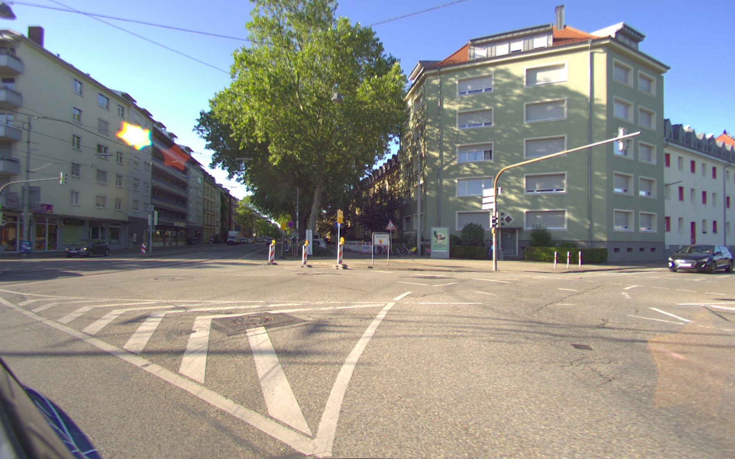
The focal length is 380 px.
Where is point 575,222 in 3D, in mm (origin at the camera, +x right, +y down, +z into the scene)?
(16724, -461, 29909)

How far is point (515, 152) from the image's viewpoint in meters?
31.8

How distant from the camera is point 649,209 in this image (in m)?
32.2

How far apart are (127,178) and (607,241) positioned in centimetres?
5079

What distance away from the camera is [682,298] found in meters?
8.25

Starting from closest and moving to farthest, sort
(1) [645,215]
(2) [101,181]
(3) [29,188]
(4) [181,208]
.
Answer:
(3) [29,188], (1) [645,215], (2) [101,181], (4) [181,208]

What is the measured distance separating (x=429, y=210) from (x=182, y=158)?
52.5m

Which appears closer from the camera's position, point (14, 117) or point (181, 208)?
point (14, 117)

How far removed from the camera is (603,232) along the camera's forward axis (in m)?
29.1

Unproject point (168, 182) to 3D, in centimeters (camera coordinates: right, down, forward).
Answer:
(-3127, -721, 6178)

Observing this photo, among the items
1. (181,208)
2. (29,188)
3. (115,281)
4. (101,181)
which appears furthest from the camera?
(181,208)

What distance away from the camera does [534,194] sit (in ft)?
102

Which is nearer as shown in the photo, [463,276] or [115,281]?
[115,281]

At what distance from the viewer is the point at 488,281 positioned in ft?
33.1

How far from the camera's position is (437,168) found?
34.5m

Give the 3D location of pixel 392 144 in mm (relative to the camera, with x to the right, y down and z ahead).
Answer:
(2795, -7397, 34590)

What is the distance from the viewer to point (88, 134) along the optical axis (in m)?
39.5

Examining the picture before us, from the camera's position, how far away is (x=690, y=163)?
3718 centimetres

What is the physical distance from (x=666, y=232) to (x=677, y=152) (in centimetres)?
801

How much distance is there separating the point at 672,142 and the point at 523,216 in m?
16.1

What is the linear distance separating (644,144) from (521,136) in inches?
426

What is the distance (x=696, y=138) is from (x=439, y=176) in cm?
2940

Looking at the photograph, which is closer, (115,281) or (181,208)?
(115,281)
